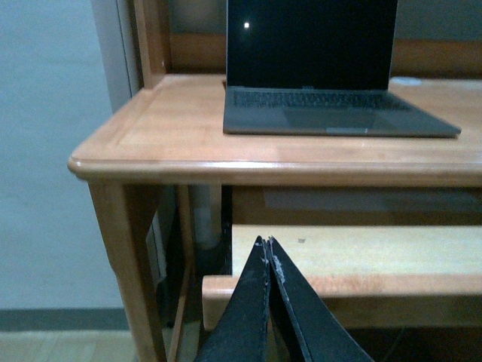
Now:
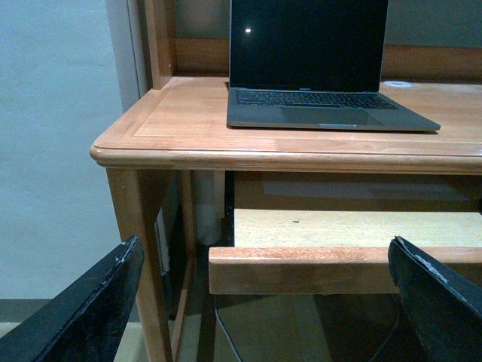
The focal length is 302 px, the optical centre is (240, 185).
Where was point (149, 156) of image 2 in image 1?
[135, 169]
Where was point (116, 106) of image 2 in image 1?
[105, 108]
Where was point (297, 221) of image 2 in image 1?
[303, 239]
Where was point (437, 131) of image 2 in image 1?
[457, 135]
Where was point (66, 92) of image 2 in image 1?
[51, 93]
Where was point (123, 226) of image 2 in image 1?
[109, 244]
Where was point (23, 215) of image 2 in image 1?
[10, 223]
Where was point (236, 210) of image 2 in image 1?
[234, 226]
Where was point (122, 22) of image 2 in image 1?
[110, 16]
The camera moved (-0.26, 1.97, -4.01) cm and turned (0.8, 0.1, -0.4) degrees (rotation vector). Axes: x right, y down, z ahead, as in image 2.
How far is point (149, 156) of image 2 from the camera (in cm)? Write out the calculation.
Same point in image 1: (135, 169)
Lens distortion: small
With the camera's turn undone = (135, 169) rotated by (-0.8, -0.1, 0.4) degrees = (135, 172)
Disparity in y = 172 - 156 = 16 px
Pixels from centre = 172 - 185 = -13 px
Depth = (focal length * move down - pixels from centre * move ahead) / disparity = (302 * 1.97 - (-13) * (-4.01)) / 16 = (594.94 - 52.13) / 16 = 542.81 / 16 = 33.9 cm
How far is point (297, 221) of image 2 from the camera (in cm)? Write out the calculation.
Same point in image 1: (303, 239)
Lens distortion: small
With the camera's turn undone = (303, 239) rotated by (-0.8, -0.1, 0.4) degrees = (302, 244)
Disparity in y = 244 - 221 = 23 px
Pixels from centre = 244 - 185 = 59 px
Depth = (focal length * move down - pixels from centre * move ahead) / disparity = (302 * 1.97 - 59 * (-4.01)) / 23 = (594.94 - (-236.59)) / 23 = 831.53 / 23 = 36.2 cm
